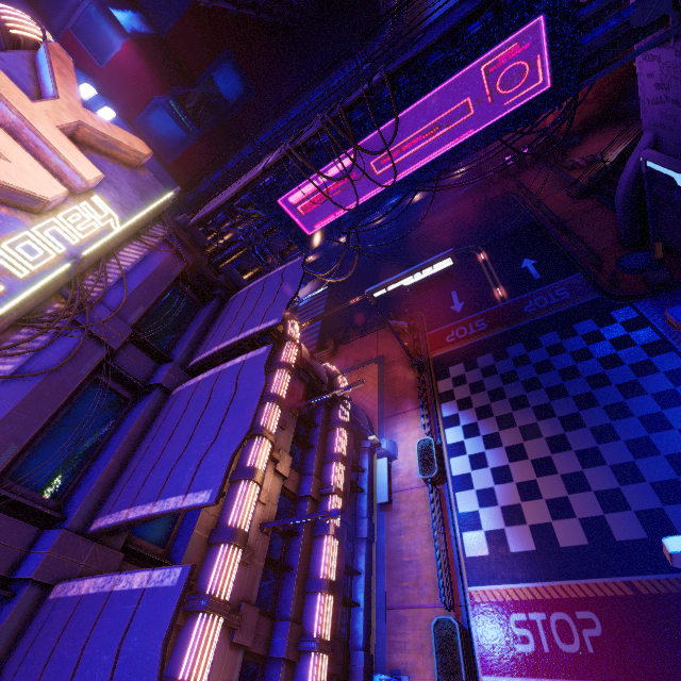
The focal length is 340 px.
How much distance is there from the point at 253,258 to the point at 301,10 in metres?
40.1

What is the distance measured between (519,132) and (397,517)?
19010 mm

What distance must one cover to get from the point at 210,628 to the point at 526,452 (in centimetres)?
1436

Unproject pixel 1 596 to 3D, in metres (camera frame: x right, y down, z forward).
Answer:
(-6.42, 4.84, 6.45)

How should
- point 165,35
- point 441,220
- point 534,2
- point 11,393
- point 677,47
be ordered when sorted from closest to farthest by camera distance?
1. point 11,393
2. point 534,2
3. point 677,47
4. point 441,220
5. point 165,35

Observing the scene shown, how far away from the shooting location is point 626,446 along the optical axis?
46.1 ft

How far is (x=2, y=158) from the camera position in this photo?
7.30 meters

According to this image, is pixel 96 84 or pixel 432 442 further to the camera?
pixel 96 84

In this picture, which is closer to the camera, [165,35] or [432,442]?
[432,442]

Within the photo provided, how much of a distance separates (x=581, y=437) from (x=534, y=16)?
16.5 meters

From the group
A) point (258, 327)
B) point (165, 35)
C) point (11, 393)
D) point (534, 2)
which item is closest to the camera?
point (11, 393)

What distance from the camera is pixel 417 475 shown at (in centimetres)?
1816

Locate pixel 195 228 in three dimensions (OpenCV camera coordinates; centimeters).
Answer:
(-631, -488, 1480)

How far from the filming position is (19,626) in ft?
20.4

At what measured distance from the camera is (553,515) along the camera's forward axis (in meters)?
13.8

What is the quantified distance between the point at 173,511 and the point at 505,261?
2767cm

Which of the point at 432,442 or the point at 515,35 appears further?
the point at 432,442

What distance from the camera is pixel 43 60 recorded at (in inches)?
366

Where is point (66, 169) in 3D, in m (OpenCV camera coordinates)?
(-6.97, -4.35, 8.66)

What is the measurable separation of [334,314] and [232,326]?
1012 inches

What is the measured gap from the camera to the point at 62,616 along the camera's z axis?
573 cm

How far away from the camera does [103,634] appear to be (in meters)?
4.93

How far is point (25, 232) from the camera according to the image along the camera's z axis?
7.64 meters
